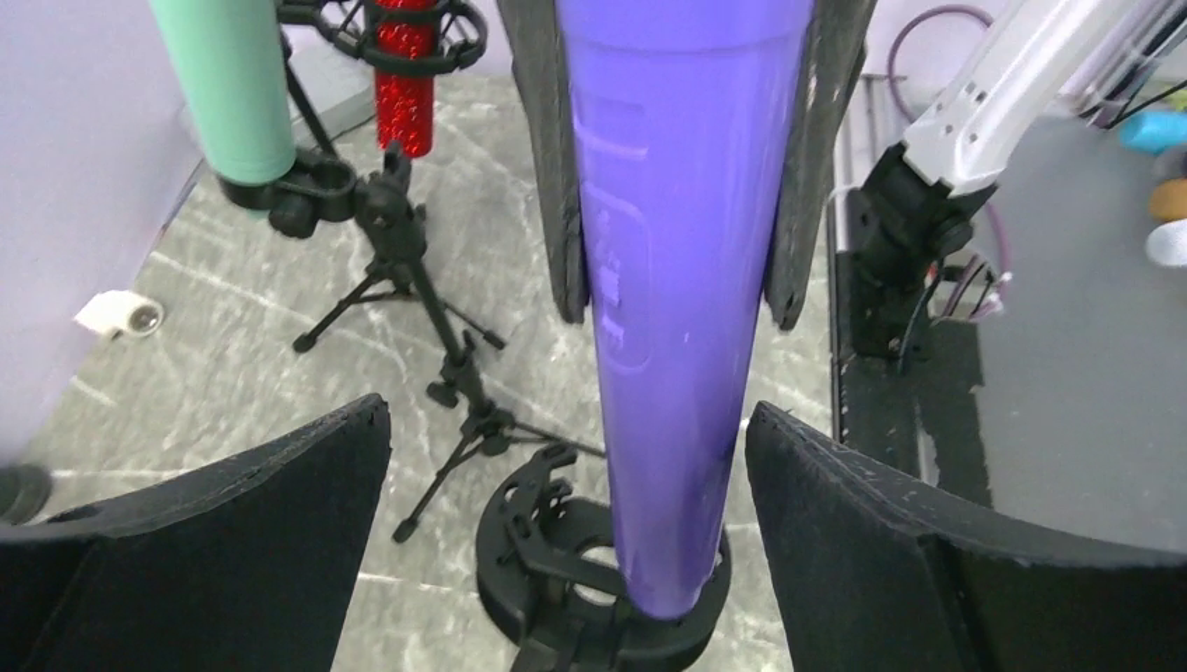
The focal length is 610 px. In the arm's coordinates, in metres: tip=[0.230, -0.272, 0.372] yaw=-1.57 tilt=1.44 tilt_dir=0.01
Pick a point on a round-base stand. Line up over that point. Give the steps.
Round-base stand: pixel (578, 633)
Where the gripper would land: (567, 410)
Offset right in the picture ~ -0.006 m
Offset up in the picture ~ -0.039 m
Picture right, in the arm's axes = (cos(yaw), sin(yaw)) = (cos(-1.57), sin(-1.57)) = (0.001, -1.000)
Picture up, in the arm's axes = (-sin(yaw), cos(yaw)) = (1.000, 0.001)
Move = offset right * picture right + offset up * picture up = -0.006 * (0.001, -1.000) + (-0.039) * (1.000, 0.001) = (-0.039, 0.006) m
New position = tip + move = (0.230, -0.272) + (-0.039, 0.006) = (0.191, -0.266) m
Distance to move = sqrt((-0.039)**2 + 0.006**2) = 0.039 m
Lined up to begin with (within 0.02 m)? 0.039 >= 0.02, so no
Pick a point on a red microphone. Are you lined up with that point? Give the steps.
Red microphone: pixel (406, 38)
Where the gripper would land: (567, 410)
Offset right in the picture ~ -0.108 m
Offset up in the picture ~ 0.267 m
Picture right, in the arm's axes = (cos(yaw), sin(yaw)) = (cos(-1.57), sin(-1.57)) = (0.001, -1.000)
Picture up, in the arm's axes = (-sin(yaw), cos(yaw)) = (1.000, 0.001)
Move = offset right * picture right + offset up * picture up = -0.108 * (0.001, -1.000) + 0.267 * (1.000, 0.001) = (0.267, 0.108) m
New position = tip + move = (0.230, -0.272) + (0.267, 0.108) = (0.497, -0.164) m
Distance to move = sqrt(0.267**2 + 0.108**2) = 0.288 m
Lined up (within 0.02 m)? 0.288 >= 0.02, so no
